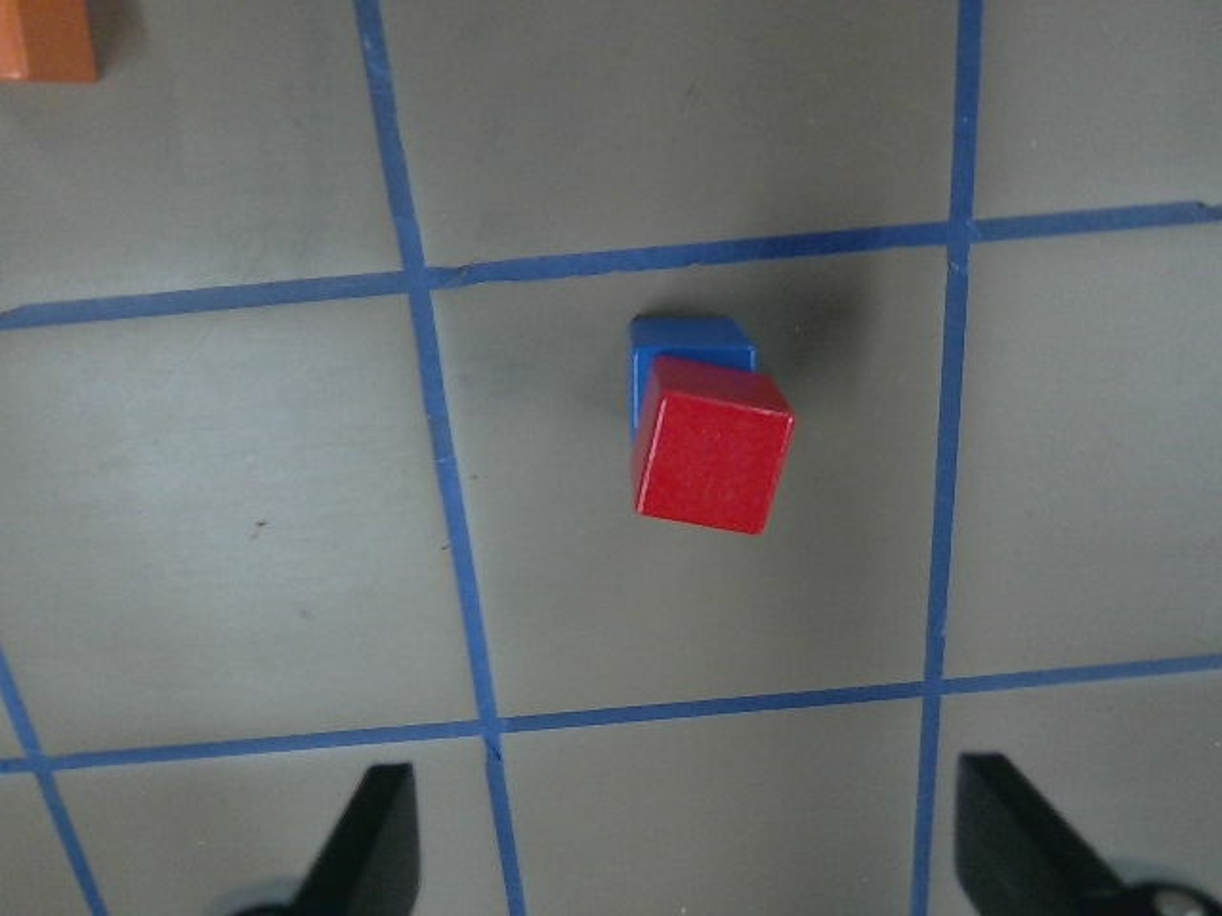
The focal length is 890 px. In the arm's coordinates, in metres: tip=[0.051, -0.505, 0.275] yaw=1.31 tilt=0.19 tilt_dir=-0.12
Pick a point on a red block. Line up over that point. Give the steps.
Red block: pixel (711, 447)
Going straight down, the gripper lands at: (634, 476)
Gap right in the image: about 0.027 m
Gap up in the image: about 0.011 m
Image right, in the arm's axes = (cos(yaw), sin(yaw)) = (cos(1.31), sin(1.31)) = (0.258, 0.966)
Image up, in the arm's axes = (-sin(yaw), cos(yaw)) = (-0.966, 0.258)
Move = gap right * image right + gap up * image up = 0.027 * (0.258, 0.966) + 0.011 * (-0.966, 0.258) = (-0.004, 0.029) m
Goal = tip + move = (0.051, -0.505) + (-0.004, 0.029) = (0.047, -0.476) m
Length of the move = sqrt((-0.004)^2 + 0.029^2) = 0.029 m
Already lined up (within 0.02 m)? 0.029 >= 0.02, so no
